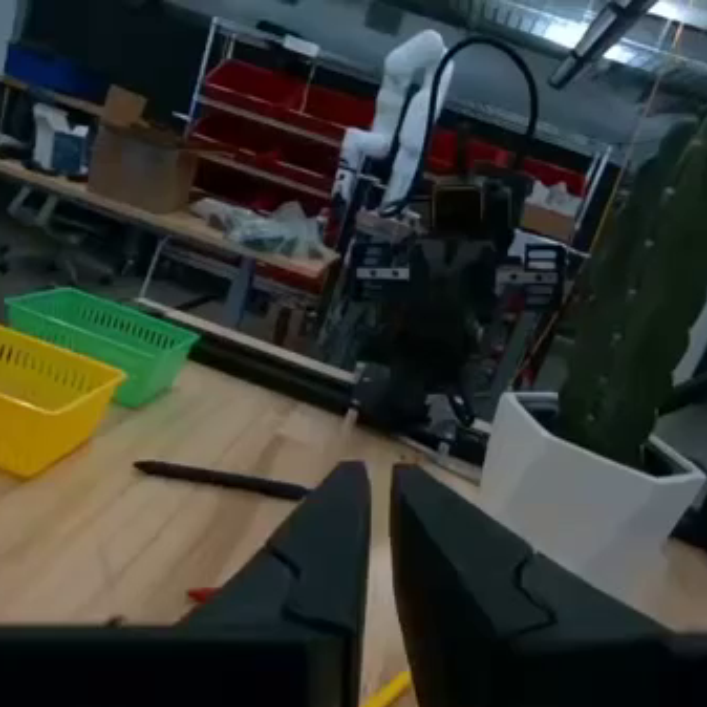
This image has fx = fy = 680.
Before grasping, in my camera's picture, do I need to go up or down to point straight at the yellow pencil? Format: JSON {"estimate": "down"}
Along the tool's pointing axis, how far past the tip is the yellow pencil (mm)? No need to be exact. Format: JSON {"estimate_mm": 180}
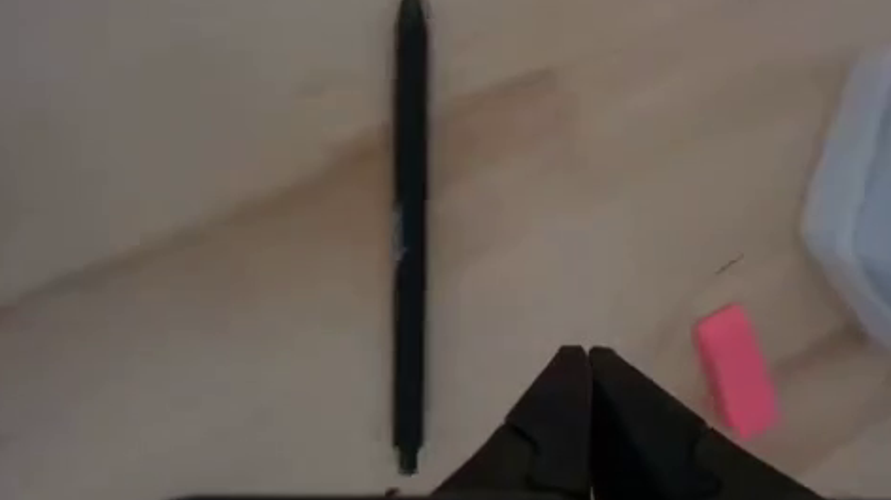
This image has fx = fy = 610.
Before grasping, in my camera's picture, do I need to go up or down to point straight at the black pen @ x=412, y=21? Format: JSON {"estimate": "up"}
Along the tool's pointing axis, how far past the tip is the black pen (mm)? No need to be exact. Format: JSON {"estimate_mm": 93}
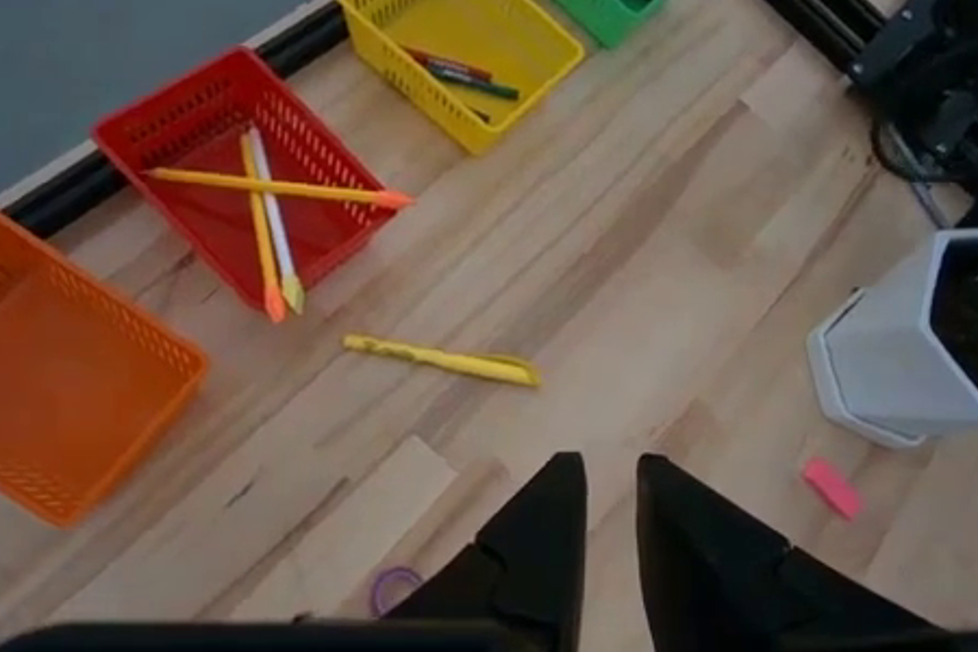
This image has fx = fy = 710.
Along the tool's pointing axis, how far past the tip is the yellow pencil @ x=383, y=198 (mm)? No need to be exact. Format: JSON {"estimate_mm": 352}
